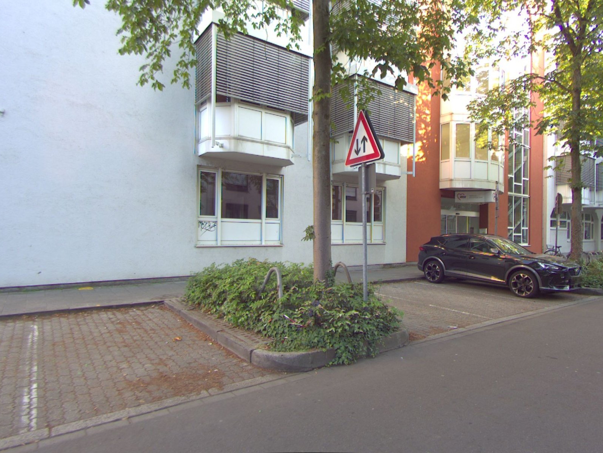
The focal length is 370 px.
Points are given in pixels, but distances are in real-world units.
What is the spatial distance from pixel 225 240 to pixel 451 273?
6727 millimetres

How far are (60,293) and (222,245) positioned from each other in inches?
157

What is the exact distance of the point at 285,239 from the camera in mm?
11794

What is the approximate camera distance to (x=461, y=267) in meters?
10.7

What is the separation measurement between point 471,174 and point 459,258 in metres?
7.13

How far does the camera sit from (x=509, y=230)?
68.9 ft

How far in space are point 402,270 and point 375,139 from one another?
28.7ft

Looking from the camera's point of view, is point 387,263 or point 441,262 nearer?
point 441,262

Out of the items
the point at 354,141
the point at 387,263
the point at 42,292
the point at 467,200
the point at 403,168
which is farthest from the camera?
the point at 467,200

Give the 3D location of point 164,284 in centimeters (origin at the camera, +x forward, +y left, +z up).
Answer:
(911, 332, -134)

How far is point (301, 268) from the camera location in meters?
6.13

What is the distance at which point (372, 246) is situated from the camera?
14058 millimetres

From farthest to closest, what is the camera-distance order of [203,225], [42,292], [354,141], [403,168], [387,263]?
[387,263]
[403,168]
[203,225]
[42,292]
[354,141]

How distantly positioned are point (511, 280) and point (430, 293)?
2452mm

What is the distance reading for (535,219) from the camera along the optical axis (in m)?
22.7

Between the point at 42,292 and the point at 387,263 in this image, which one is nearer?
the point at 42,292

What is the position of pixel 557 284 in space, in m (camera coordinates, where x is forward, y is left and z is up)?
(8.87, -6.26, -1.36)

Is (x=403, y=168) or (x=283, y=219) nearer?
(x=283, y=219)

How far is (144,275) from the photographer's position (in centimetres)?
942

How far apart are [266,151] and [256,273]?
4753 millimetres

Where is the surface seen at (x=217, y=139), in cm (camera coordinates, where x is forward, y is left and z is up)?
(953, 215, 212)

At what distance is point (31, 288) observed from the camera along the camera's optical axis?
8017 mm

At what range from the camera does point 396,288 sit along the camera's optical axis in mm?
9749
